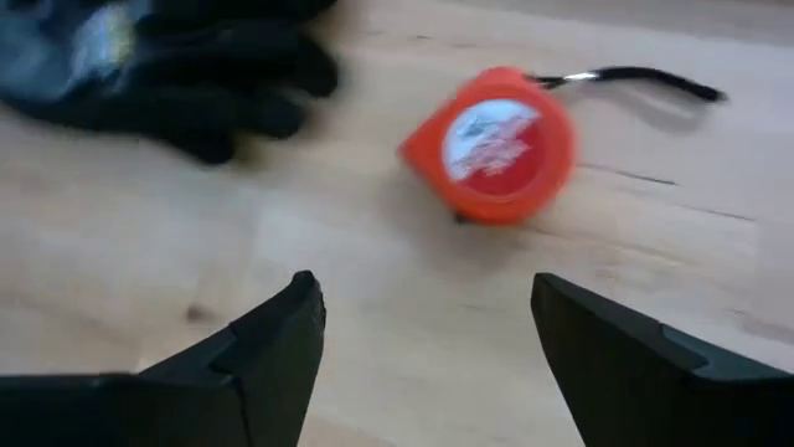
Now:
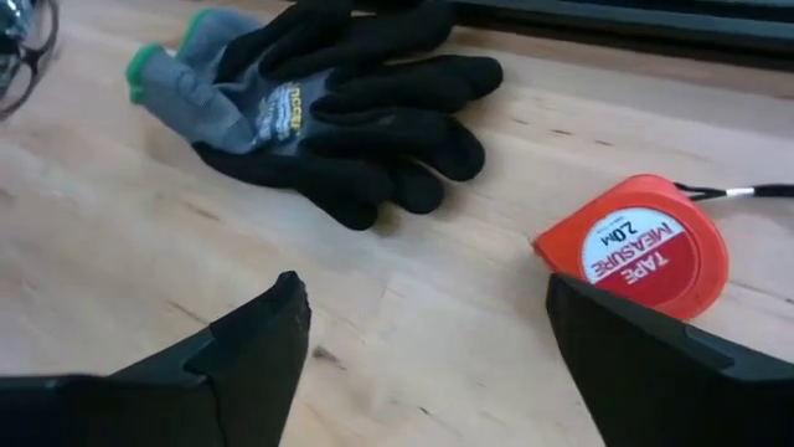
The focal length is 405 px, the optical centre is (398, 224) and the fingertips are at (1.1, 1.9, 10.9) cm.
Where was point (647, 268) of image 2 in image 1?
[503, 159]
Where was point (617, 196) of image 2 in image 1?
[470, 92]
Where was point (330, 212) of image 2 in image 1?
[180, 146]
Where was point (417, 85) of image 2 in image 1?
out of view
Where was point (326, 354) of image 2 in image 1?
[205, 312]
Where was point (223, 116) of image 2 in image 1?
[24, 53]
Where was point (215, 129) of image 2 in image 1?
[14, 70]
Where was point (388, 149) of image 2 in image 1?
[234, 69]
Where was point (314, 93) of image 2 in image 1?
[136, 16]
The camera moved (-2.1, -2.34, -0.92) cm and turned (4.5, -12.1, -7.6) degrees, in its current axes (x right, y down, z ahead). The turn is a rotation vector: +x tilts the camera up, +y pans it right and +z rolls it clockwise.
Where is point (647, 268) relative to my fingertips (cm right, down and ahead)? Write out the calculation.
In image 1: (503, 159)
Lens distortion: small
Without the rotation = (503, 159) rotated by (-4.5, 12.1, 7.6) degrees = (606, 209)
Shift in y = 209 - 268 = -59 px
Pixels from centre = 209 - 224 = -15 px
Depth = (focal length * move down - pixels from centre * move ahead) / shift = (405 * (-2.34) - (-15) * (-0.92)) / (-59) = (-947.7 - 13.8) / (-59) = -961.5 / (-59) = 16.3 cm
Right of the camera: about 10.2 cm
Down from the camera: about 1.8 cm
Offset = (right, down, depth) - fingertips = (10.2, 1.8, 16.3) - (1.1, 1.9, 10.9) = (9.1, -0.1, 5.4) cm
Would closing now pinch that exact spot? no
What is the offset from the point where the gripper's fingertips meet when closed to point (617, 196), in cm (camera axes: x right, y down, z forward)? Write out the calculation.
In image 1: (470, 92)
Lens distortion: small
Without the rotation = (470, 92) rotated by (-4.5, 12.1, 7.6) degrees = (576, 136)
Shift in y = 136 - 196 = -60 px
Pixels from centre = 136 - 224 = -88 px
Depth = (focal length * move down - pixels from centre * move ahead) / shift = (405 * (-2.34) - (-88) * (-0.92)) / (-60) = (-947.7 - 80.96) / (-60) = -1028.66 / (-60) = 17.1 cm
Right of the camera = (x - centre x) * depth / focal length = (617 - 398) * 17.1 / 405 = 9.2 cm
Down from the camera = (y - centre y) * depth / focal length = (196 - 224) * 17.1 / 405 = -1.2 cm
Offset = (right, down, depth) - fingertips = (9.2, -1.2, 17.1) - (1.1, 1.9, 10.9) = (8.1, -3.1, 6.2) cm
Would closing now pinch that exact spot? no
